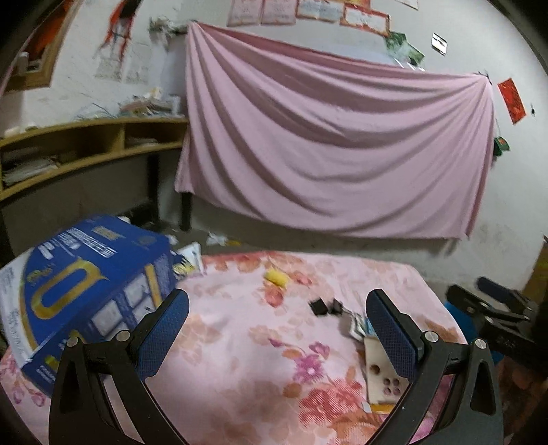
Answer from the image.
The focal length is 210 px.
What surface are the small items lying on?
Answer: They are lying on a table covered with a pink floral cloth.
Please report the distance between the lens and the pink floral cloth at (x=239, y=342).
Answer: 167 millimeters
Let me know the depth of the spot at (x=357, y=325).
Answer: 198 millimeters
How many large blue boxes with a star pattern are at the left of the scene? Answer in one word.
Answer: One
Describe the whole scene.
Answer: A table with a pink flowered covering holds a few small items, including a yellow one and some dark ones, with a large blue star-patterned box at the left. Behind it a plain pink cloth hangs in front of a pale wall with papers and decorations on it, and there is a wooden shelf to the left. Dark gripper fingers reach in from the bottom of the view.
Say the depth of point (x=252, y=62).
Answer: 810 millimeters
